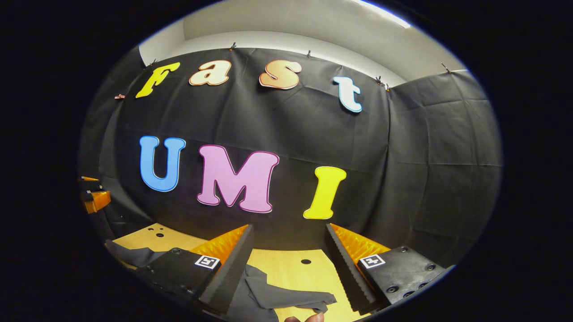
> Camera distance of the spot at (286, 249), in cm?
70.6 cm
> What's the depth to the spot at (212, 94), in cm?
57.0 cm
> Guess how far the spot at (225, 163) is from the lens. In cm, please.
57.3 cm
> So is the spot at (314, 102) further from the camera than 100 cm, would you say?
nope
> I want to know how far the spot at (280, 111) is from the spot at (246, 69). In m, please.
0.395 m
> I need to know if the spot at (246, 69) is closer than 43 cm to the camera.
nope
